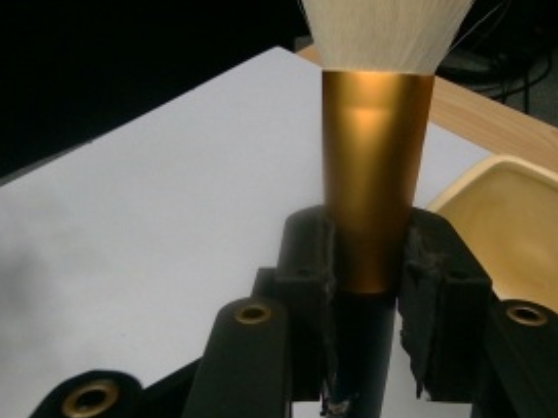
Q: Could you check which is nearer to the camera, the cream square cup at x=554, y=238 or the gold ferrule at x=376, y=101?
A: gold ferrule
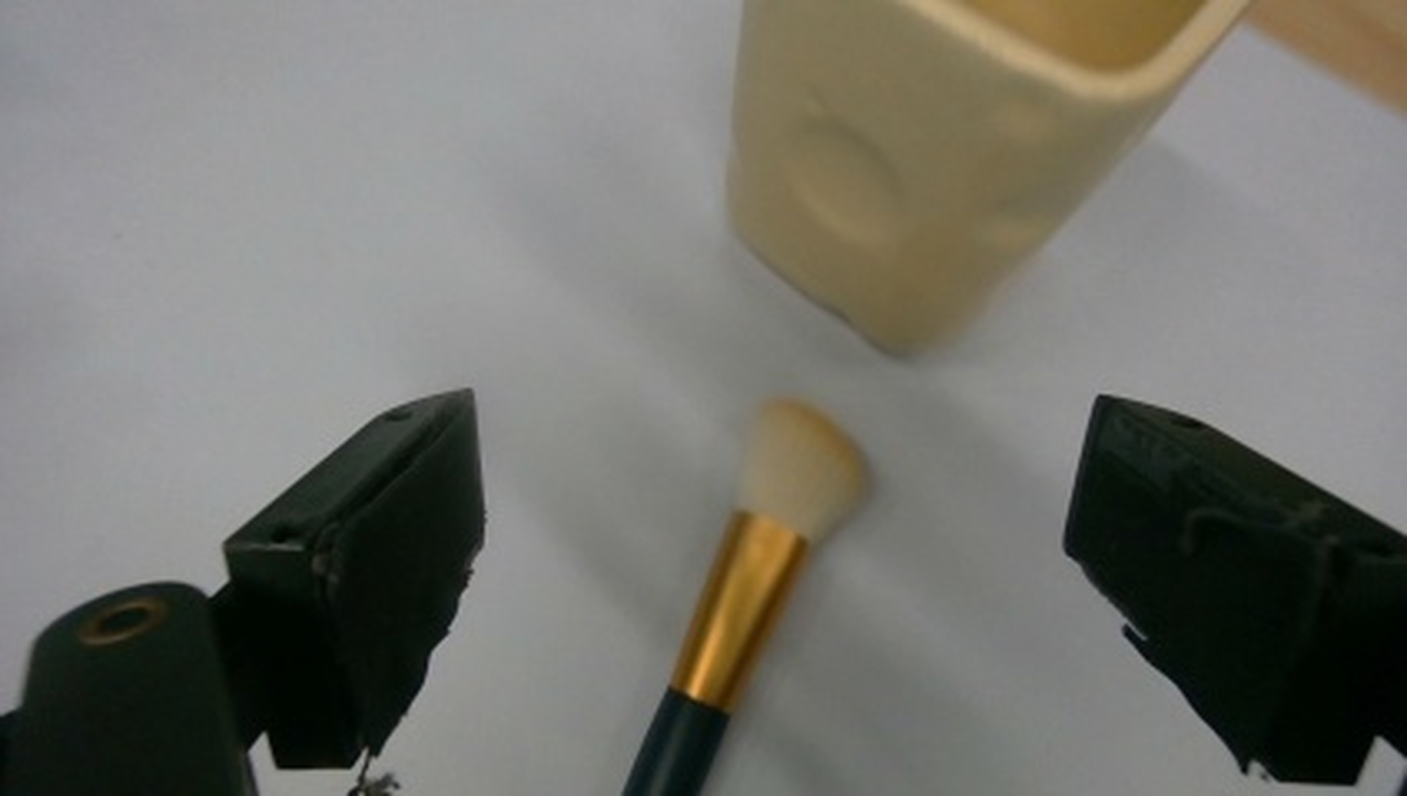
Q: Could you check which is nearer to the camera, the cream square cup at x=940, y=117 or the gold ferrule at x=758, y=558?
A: cream square cup
